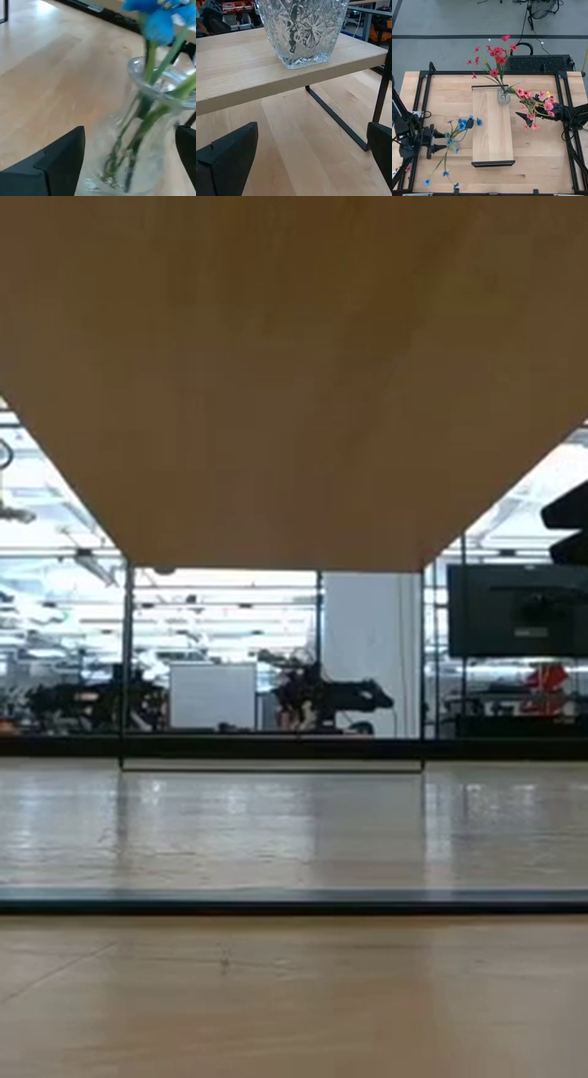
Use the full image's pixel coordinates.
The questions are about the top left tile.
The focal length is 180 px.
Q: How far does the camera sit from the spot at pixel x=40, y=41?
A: 15.5 in
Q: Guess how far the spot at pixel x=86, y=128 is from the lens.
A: 9.3 in
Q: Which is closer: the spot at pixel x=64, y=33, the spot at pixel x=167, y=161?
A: the spot at pixel x=167, y=161
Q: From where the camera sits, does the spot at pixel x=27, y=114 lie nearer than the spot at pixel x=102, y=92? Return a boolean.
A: true
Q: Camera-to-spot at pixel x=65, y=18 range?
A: 22.4 in
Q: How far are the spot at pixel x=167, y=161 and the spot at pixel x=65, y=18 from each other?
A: 20.4 in
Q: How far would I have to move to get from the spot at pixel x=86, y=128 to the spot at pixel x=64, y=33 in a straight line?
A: 12.8 in
